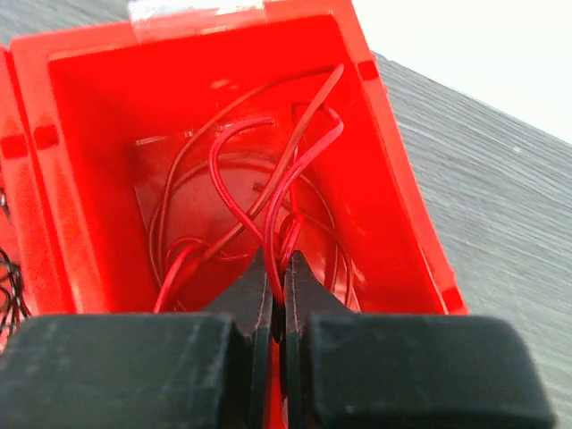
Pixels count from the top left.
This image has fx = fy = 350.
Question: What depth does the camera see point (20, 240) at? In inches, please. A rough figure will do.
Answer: It's 4 in away.

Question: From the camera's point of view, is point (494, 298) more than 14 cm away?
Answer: Yes.

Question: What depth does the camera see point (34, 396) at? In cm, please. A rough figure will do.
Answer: 3 cm.

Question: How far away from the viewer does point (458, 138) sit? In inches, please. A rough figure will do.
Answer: Roughly 9 in from the viewpoint.

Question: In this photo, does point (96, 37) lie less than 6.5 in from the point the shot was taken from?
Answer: Yes.

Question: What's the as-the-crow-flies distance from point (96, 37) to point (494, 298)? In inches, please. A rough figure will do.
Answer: About 9 in, straight-line.

